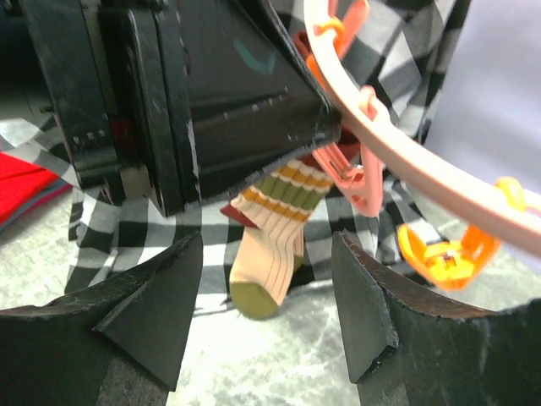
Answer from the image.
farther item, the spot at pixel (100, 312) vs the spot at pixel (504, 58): The spot at pixel (504, 58)
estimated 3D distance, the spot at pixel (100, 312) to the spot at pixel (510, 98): 45.4cm
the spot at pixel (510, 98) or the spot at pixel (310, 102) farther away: The spot at pixel (510, 98)
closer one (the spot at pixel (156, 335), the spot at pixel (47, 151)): The spot at pixel (156, 335)
